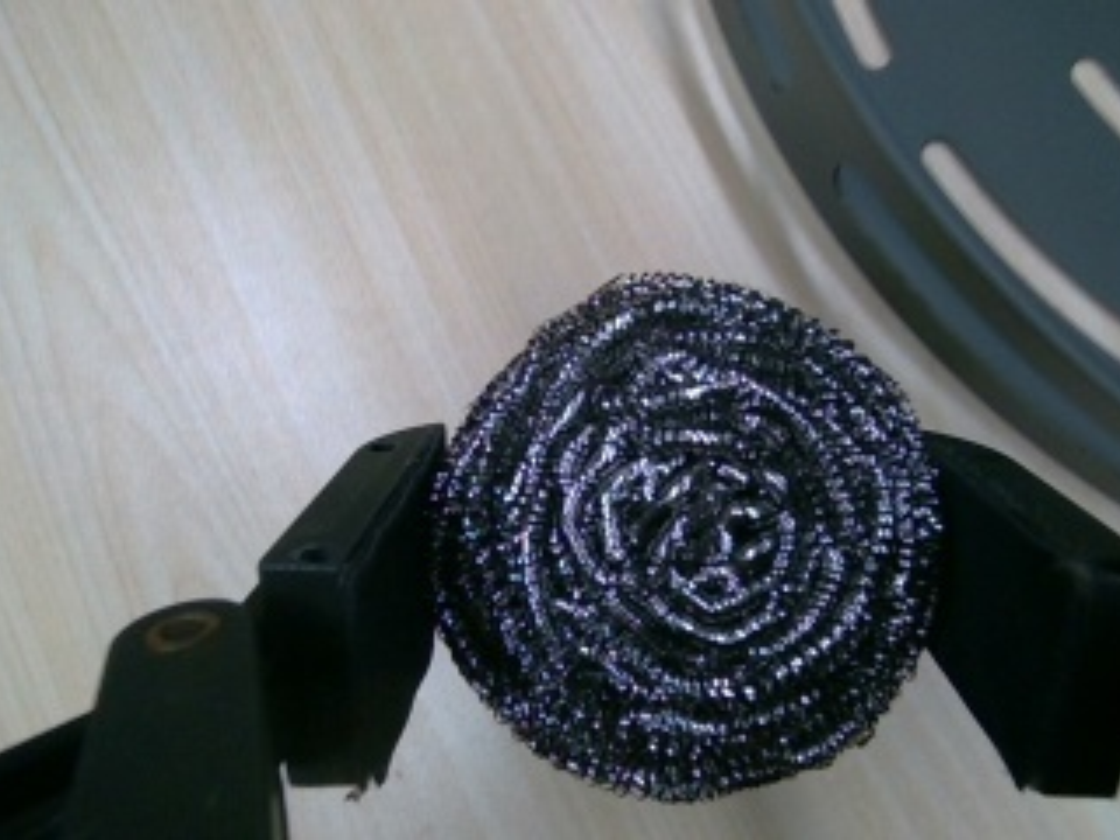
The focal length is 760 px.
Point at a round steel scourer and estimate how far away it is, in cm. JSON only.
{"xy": [687, 526], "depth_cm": 6.8}
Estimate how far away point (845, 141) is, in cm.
16.7
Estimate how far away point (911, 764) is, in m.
0.164
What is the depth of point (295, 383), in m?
0.174
